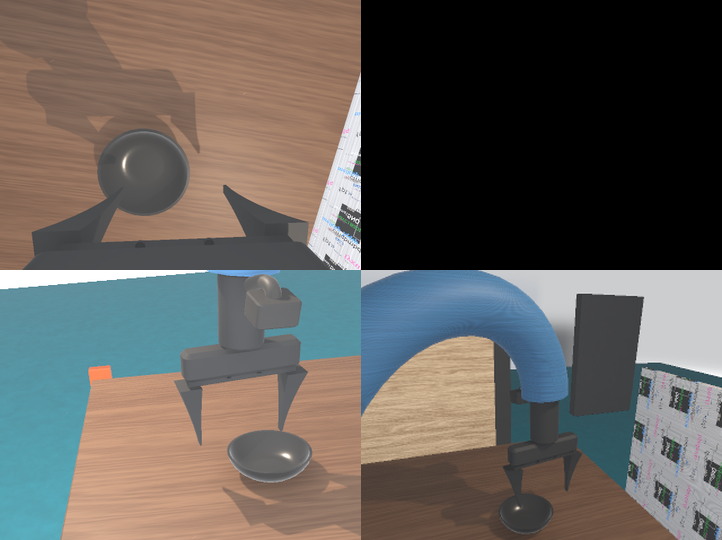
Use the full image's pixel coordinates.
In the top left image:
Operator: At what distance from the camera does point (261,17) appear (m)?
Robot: Looks like 0.192 metres.
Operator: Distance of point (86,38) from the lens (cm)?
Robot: Point (86,38) sits about 18.7 centimetres away.
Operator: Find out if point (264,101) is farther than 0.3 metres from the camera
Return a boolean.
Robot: False
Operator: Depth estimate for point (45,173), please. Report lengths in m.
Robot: The depth is 0.209 metres.
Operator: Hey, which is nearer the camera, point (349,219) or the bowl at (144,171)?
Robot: That would be the bowl at (144,171).
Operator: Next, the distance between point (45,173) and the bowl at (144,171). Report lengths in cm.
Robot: Straight line: 11.9 centimetres.
